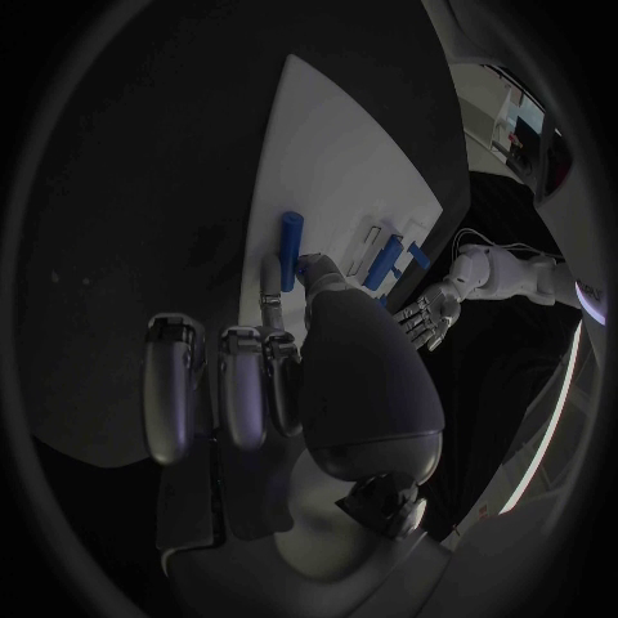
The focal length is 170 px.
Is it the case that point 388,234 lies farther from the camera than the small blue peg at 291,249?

Yep

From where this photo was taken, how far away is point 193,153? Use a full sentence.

Relative to the camera, point 193,153 sits at a depth of 6 cm.

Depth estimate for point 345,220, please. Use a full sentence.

Point 345,220 appears at a camera distance of 14 cm.

